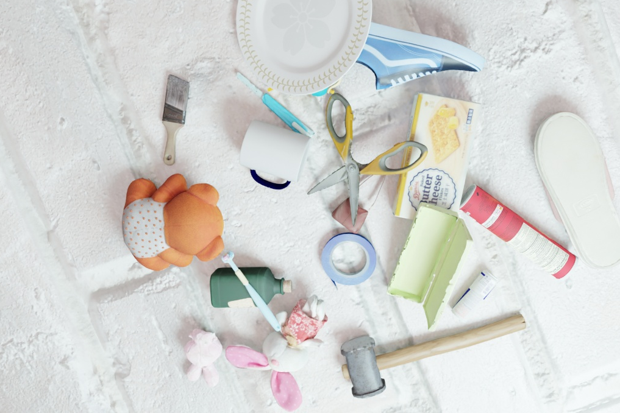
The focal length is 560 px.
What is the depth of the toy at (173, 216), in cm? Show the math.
Opposite edges: (121, 224), (224, 224)
Real size ≈ 17.0 cm
Size in pixels = 224 - 121 = 103 px
Depth = focal length · real size / size in pixels = 560 · 17.0 / 103 = 92.4 cm
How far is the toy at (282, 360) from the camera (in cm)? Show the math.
Opposite edges: (315, 296), (250, 369)
Real size ≈ 16.6 cm
Size in pixels = √((315 - 250)² + (369 - 296)²) = 98 px
Depth = focal length · real size / size in pixels = 560 · 16.6 / 98 = 94.9 cm
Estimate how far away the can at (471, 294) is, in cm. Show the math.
Opposite edges: (491, 273), (457, 316)
Real size ≈ 9.4 cm
Size in pixels = √((491 - 457)² + (316 - 273)²) = 55 px
Depth = focal length · real size / size in pixels = 560 · 9.4 / 55 = 95.7 cm
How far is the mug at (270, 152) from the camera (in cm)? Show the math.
Opposite edges: (241, 144), (303, 163)
Real size ≈ 10.7 cm
Size in pixels = √((303 - 241)² + (163 - 144)²) = 65 px
Depth = focal length · real size / size in pixels = 560 · 10.7 / 65 = 92.2 cm
